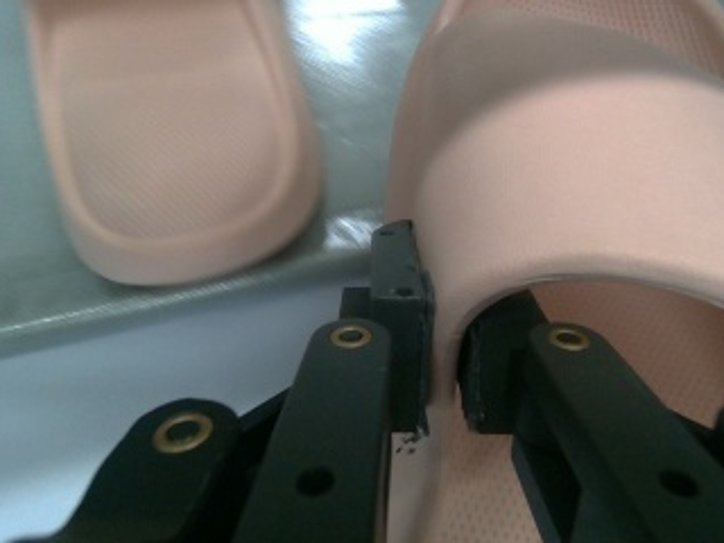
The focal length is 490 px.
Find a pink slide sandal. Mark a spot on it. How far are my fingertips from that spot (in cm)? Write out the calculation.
Where the fingertips would meet: at (444, 280), depth ≈ 11.2 cm
Pink slide sandal: at (182, 134), depth ≈ 15.8 cm
Ahead = object depth - fingertip depth = 15.8 - 11.2 = 4.6 cm
Right of the fingertips ≈ -8.0 cm
Down from the fingertips ≈ -4.6 cm
Straight-line distance = sqrt(ahead^2 + right^2 + down^2) = sqrt(4.6^2 + (-8.0)^2 + (-4.6)^2) = 10.3 cm
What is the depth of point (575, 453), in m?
0.06
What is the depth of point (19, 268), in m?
0.17
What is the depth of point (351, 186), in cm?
19.0
